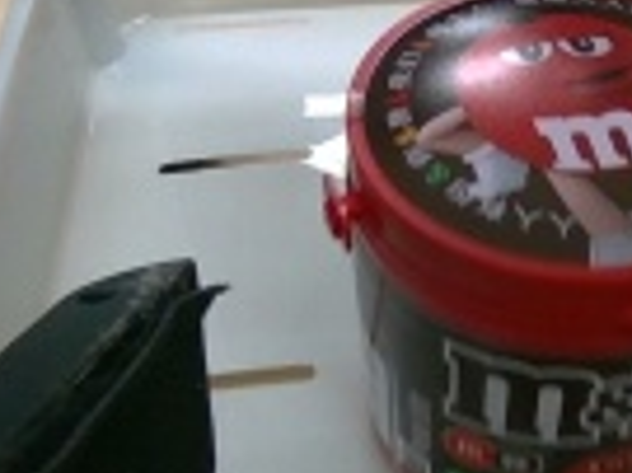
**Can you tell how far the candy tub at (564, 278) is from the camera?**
About 122 millimeters.

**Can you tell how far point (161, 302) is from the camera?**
About 95 millimeters.

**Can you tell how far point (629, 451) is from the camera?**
About 151 millimeters.

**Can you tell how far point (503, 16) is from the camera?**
About 153 millimeters.

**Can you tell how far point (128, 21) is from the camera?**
About 290 millimeters.

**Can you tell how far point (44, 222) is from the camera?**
About 230 millimeters.

